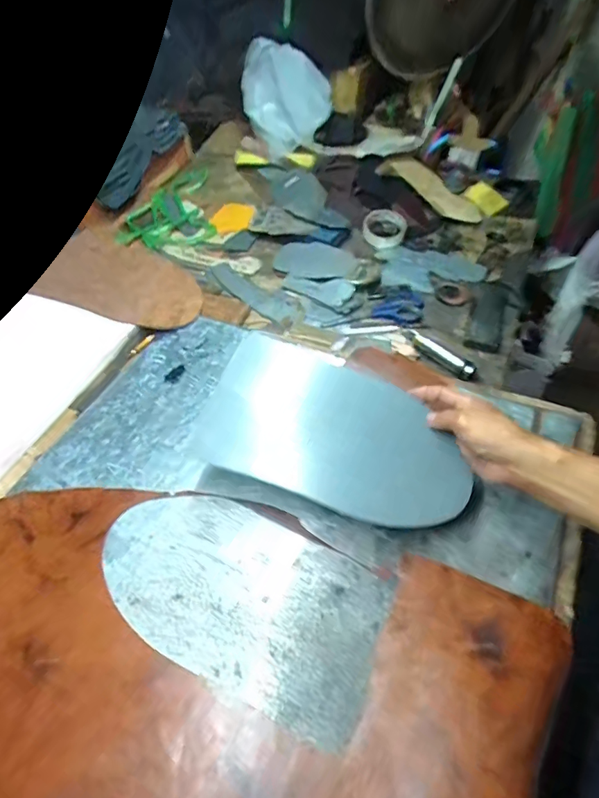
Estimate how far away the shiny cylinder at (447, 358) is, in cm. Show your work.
Edges: (409, 337), (476, 376)
True size: about 12.0 cm
Size in the image = sqrt((476 - 409)^2 + (376 - 337)^2) = 78 px
Focal length: about 460 px
Depth = focal length * true size / size in the image = 460 * 12.0 / 78 = 70.8 cm
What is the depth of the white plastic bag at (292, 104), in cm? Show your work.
Edges: (278, 42), (278, 158)
True size: about 27.6 cm
Size in the image = 158 - 42 = 116 px
Depth = focal length * true size / size in the image = 460 * 27.6 / 116 = 109.4 cm
